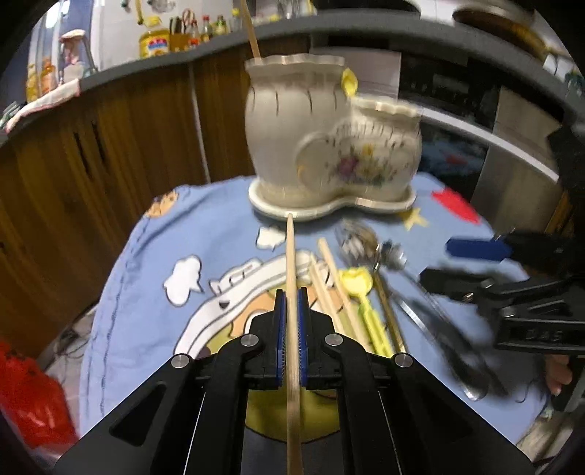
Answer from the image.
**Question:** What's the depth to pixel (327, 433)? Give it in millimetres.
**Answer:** About 87 millimetres from the camera.

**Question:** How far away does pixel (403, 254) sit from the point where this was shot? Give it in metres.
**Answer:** It's 0.188 metres away.

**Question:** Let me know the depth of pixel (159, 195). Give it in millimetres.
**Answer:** It's about 695 millimetres away.

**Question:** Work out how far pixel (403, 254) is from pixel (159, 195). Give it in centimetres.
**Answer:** approx 78.7 centimetres

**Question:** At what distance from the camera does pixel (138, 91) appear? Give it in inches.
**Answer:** Maybe 17.7 inches.

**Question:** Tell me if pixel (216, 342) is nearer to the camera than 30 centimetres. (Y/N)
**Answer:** Y

